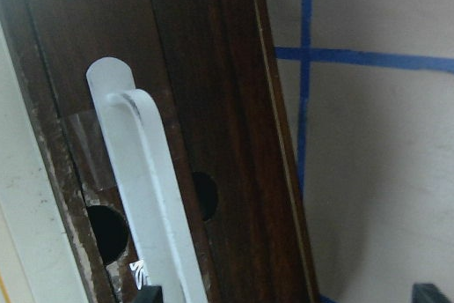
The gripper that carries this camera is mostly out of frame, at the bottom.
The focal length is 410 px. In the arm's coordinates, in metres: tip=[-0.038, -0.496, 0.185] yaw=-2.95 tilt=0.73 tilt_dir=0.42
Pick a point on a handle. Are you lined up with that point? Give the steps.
Handle: pixel (128, 112)
Spot straight below the gripper: (451, 173)
Error right in the picture ≈ -0.137 m
Error up in the picture ≈ 0.052 m
Picture right, in the arm's axes = (cos(yaw), sin(yaw)) = (cos(-2.95), sin(-2.95)) = (-0.982, -0.190)
Picture up, in the arm's axes = (-sin(yaw), cos(yaw)) = (0.190, -0.982)
Move = error right × picture right + error up × picture up = -0.137 × (-0.982, -0.190) + 0.052 × (0.190, -0.982) = (0.144, -0.025) m
Goal = tip + move = (-0.038, -0.496) + (0.144, -0.025) = (0.106, -0.521) m
Distance to move = √(0.144² + (-0.025)²) = 0.146 m
Lined up (within 0.02 m)? 0.146 ≥ 0.02, so no
